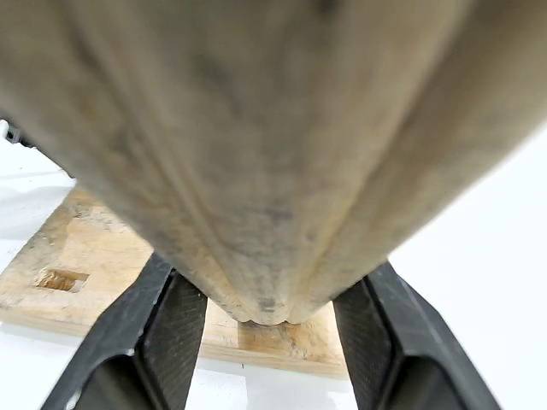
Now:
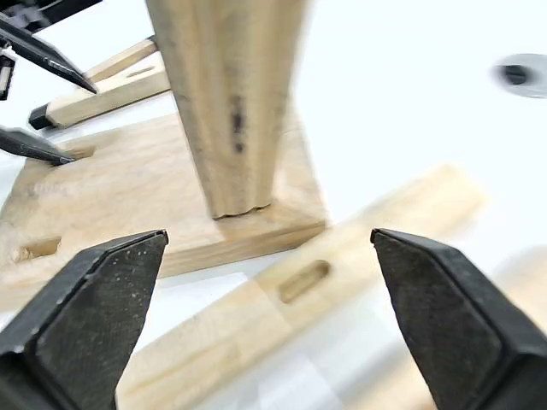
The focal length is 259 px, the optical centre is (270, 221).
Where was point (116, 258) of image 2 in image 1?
on the gripper
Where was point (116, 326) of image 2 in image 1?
on the gripper
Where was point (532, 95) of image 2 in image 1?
out of view
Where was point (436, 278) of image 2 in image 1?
on the gripper
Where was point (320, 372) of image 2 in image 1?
out of view
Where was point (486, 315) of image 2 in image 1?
on the gripper
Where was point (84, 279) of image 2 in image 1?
on the gripper
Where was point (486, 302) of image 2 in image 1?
on the gripper
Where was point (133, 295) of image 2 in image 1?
on the gripper
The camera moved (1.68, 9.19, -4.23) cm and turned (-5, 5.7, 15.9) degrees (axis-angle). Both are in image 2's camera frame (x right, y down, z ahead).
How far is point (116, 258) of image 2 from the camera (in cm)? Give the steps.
Match in image 1: it moves with the camera, so can't triangulate
Depth by eye ≈ 7.1 cm
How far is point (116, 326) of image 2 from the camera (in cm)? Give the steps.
Match in image 1: it moves with the camera, so can't triangulate
Depth by eye ≈ 7.0 cm
